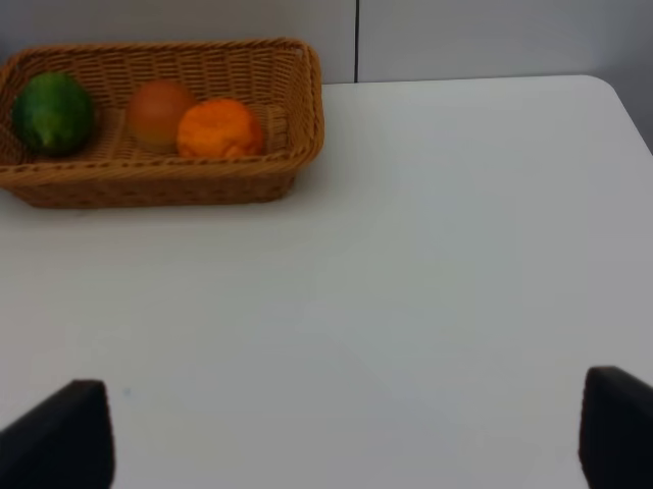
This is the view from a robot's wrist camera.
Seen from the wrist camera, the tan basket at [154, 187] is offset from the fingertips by 0.14 m to the left.
